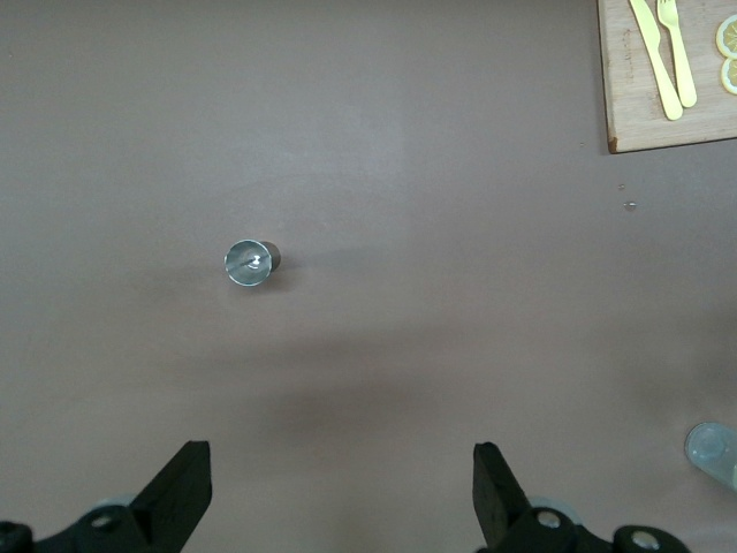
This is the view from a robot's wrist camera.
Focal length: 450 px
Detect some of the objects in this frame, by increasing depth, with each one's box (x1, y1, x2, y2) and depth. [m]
small metal cup: [225, 240, 281, 287]; 0.521 m
yellow fork: [658, 0, 697, 107]; 0.565 m
yellow knife: [629, 0, 683, 121]; 0.579 m
wooden cutting board: [599, 0, 737, 153]; 0.581 m

